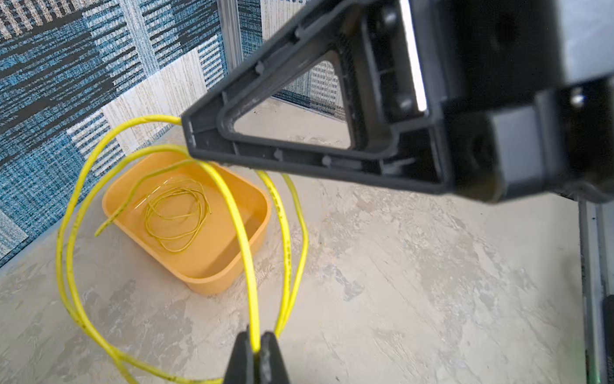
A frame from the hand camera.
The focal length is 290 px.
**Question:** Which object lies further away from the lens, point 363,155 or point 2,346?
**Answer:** Point 2,346.

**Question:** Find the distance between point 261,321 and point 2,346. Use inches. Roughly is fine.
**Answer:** Approx. 13 inches.

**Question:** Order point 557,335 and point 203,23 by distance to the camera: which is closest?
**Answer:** Point 557,335.

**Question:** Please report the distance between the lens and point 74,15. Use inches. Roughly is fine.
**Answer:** Approx. 15 inches.

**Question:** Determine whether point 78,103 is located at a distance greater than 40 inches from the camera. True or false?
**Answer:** False.

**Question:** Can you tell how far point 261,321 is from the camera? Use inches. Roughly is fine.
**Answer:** Approx. 15 inches.

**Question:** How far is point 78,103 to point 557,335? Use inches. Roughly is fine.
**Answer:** Approx. 29 inches.

